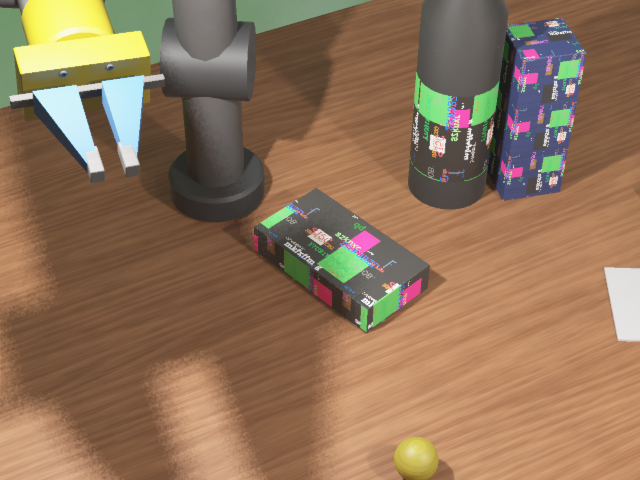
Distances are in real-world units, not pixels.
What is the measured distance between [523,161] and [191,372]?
437 millimetres

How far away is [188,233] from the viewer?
1328 mm

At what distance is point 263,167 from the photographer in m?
1.362

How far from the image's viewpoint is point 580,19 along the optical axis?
5.395 feet

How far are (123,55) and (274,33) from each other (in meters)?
0.739

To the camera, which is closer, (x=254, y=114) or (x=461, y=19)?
(x=461, y=19)

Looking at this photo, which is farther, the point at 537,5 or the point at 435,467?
the point at 537,5

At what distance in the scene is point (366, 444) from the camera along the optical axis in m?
1.122

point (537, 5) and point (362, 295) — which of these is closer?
point (362, 295)

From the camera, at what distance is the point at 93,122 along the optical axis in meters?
1.469

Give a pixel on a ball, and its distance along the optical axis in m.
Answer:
(416,459), 1.067 m

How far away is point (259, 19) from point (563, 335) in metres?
2.193

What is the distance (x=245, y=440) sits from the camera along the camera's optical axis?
3.689ft

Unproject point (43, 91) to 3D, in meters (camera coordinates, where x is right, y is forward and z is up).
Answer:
(-0.199, 0.877, 0.107)

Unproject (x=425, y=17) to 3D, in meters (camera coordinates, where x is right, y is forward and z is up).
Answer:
(0.106, 1.222, 0.223)

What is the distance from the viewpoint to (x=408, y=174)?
1388 millimetres

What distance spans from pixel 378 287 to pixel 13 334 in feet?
1.206

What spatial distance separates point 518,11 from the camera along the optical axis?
1657 millimetres
